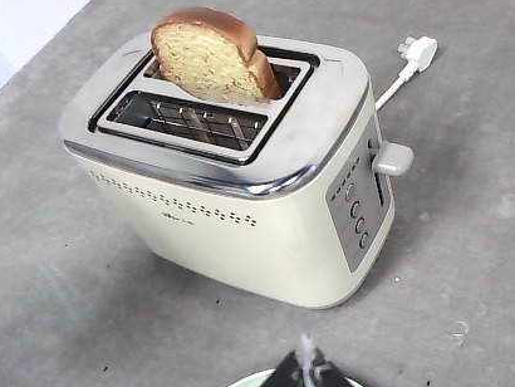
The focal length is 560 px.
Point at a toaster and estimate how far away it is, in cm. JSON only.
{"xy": [266, 197], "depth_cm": 38.2}
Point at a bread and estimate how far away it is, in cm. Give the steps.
Pixel: (205, 49)
Edges: (216, 10), (216, 99)
Size in pixels = 99 − 10 = 89 px
Physical size ≈ 6.8 cm
Distance = focal length × physical size / size in pixels = 560 × 6.8 / 89 = 42.8 cm
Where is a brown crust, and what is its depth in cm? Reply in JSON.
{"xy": [239, 32], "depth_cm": 43.0}
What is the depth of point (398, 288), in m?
0.52
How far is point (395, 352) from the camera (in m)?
0.48
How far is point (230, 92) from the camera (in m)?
0.47
